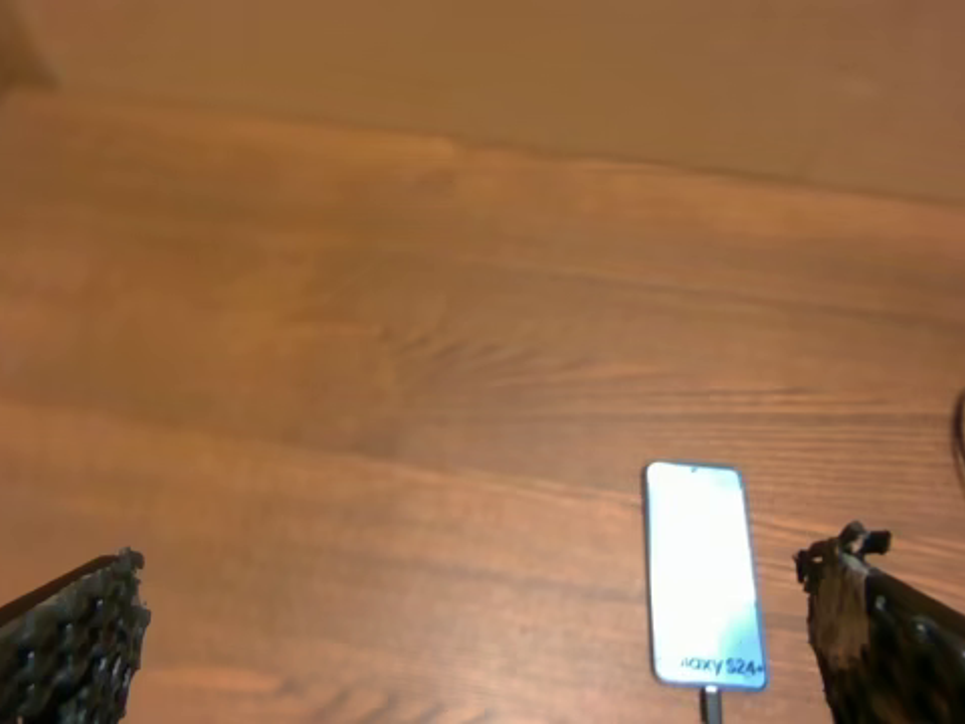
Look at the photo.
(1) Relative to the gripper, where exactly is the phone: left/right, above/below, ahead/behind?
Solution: 7.0 in to the right; 11.2 in down; 10.6 in forward.
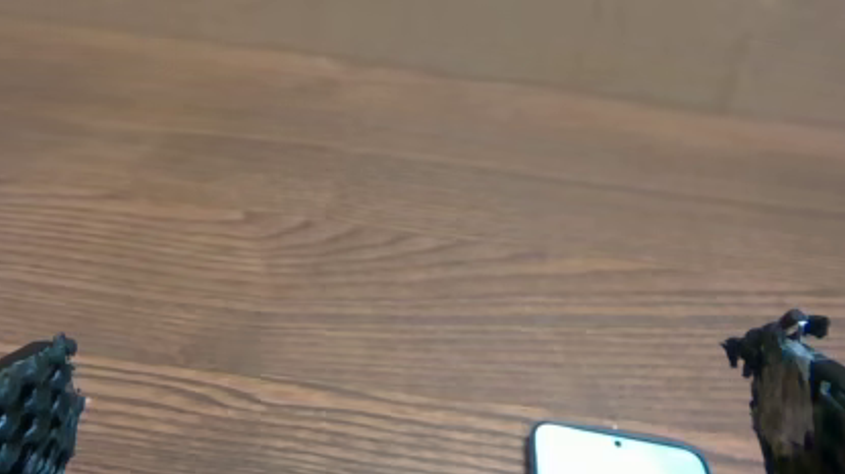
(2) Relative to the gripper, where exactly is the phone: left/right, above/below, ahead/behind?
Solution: 3.4 in to the right; 6.6 in down; 4.5 in forward.
